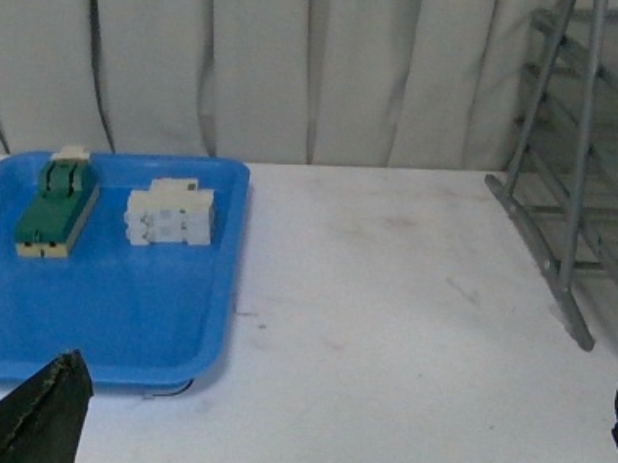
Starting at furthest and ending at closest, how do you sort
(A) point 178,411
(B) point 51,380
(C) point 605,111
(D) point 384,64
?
(D) point 384,64 → (C) point 605,111 → (A) point 178,411 → (B) point 51,380

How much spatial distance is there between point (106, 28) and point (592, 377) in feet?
1.718

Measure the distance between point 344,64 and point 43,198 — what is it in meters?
0.320

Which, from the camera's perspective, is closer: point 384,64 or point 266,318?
point 266,318

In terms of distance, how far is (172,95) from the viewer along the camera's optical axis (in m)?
0.665

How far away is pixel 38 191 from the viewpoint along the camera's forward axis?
0.595 meters

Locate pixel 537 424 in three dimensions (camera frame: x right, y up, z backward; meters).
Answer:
(0.150, -0.128, -0.436)

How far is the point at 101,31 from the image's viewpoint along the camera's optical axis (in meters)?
0.626

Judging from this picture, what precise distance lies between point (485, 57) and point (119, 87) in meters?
0.372

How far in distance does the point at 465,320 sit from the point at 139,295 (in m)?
0.262

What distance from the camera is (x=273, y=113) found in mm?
686

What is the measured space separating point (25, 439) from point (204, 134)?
0.644 m

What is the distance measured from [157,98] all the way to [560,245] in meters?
0.421

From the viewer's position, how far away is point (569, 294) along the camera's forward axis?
53.4 centimetres

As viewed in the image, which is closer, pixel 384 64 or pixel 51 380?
pixel 51 380

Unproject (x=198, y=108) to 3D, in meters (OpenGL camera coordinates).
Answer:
(-0.116, 0.129, -0.677)

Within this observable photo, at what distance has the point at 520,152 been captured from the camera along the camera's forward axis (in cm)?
63.6

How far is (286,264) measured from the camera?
1.884 feet

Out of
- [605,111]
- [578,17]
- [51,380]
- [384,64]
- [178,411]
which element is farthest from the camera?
[384,64]

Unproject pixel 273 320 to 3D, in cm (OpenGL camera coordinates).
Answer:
(-2.8, -6.9, -50.9)

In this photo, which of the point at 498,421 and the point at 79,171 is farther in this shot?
the point at 79,171

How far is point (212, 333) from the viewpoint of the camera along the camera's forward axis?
1.474 ft

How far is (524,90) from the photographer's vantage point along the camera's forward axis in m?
0.684
